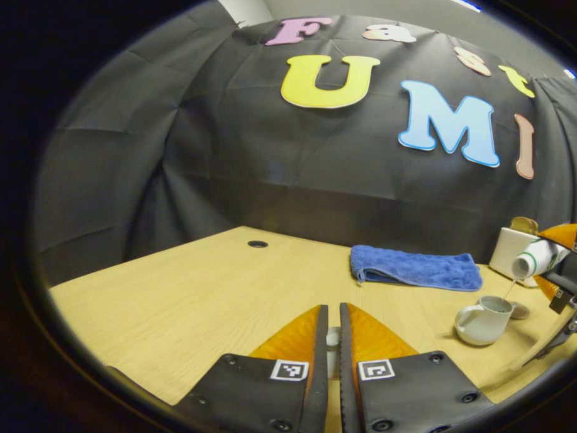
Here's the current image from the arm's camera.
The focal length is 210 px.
| farther from lens, pixel [379, 211] or pixel [368, 331] | Pixel [379, 211] |
| pixel [189, 205] to pixel [489, 167] dist | 101.7 cm |
| pixel [189, 205] depth value | 64.1 cm |
| distance pixel [300, 331] to pixel [379, 211] | 51.0 cm |
| measured distance pixel [308, 99] to pixel [326, 272] | 56.0 cm |
| depth of pixel [300, 331] | 9.8 cm |
| pixel [489, 167] distance to camera | 36.7 cm |
| pixel [326, 272] distance from viewpoint | 39.3 cm |
